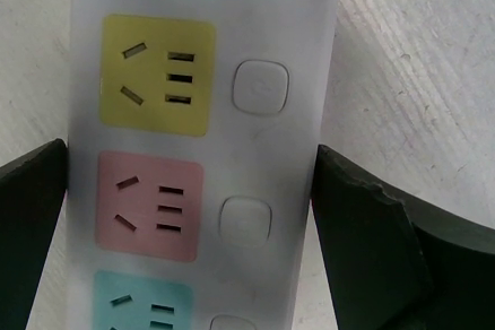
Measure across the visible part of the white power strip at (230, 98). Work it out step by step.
Real size ~ 7.5 cm
Edge pixels: (72, 93), (322, 102)
Size in the image = sqrt((322 - 72)**2 + (102 - 93)**2) = 250 px
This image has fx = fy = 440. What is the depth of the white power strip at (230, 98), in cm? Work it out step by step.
Distance = focal length * real size / size in the image = 440 * 7.5 / 250 = 13.2 cm
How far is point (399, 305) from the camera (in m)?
0.081
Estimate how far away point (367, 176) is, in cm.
11.2
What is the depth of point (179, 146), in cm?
13.4
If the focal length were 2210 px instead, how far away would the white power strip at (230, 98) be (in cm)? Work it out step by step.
Distance = focal length * real size / size in the image = 2210 * 7.5 / 250 = 66.3 cm
